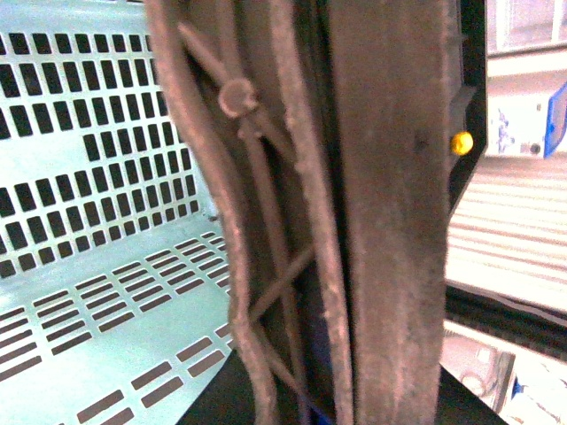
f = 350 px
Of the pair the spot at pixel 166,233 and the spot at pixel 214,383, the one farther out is the spot at pixel 166,233.
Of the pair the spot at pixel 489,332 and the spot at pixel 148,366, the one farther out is the spot at pixel 489,332.
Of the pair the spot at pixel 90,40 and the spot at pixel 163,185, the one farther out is the spot at pixel 163,185.
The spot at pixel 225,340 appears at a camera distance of 24.1 centimetres.
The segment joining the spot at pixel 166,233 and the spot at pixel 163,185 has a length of 4.7 centimetres.
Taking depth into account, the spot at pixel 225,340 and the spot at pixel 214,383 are 17.8 centimetres apart.
